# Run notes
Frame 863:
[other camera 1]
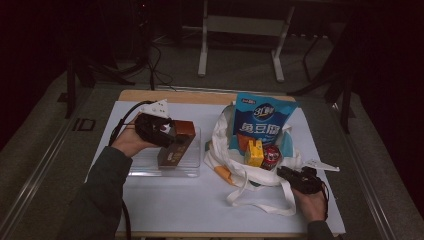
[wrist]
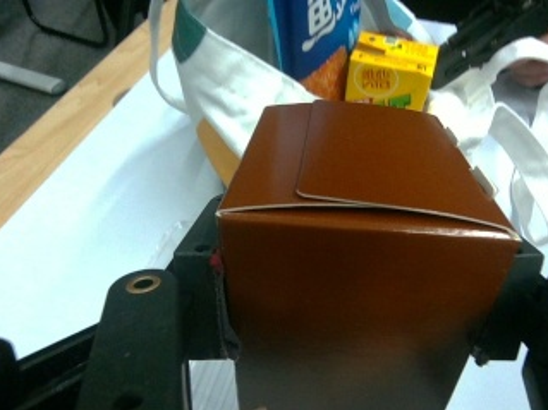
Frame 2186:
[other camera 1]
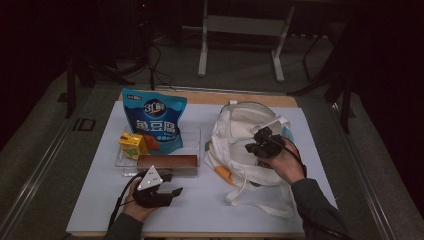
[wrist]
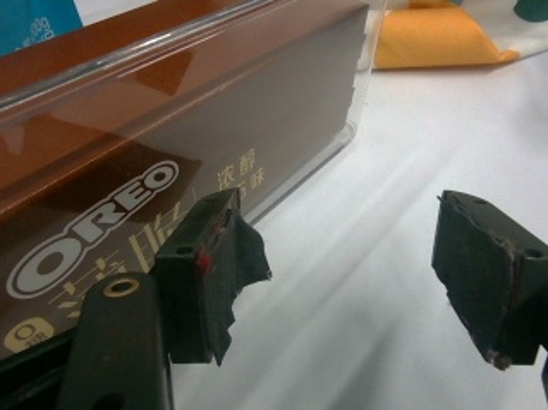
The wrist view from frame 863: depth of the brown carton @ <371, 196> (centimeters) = 6.7
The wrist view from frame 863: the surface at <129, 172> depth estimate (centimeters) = 36.7
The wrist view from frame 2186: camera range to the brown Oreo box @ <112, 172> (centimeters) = 8.1
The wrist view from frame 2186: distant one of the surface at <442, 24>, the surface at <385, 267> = surface at <442, 24>
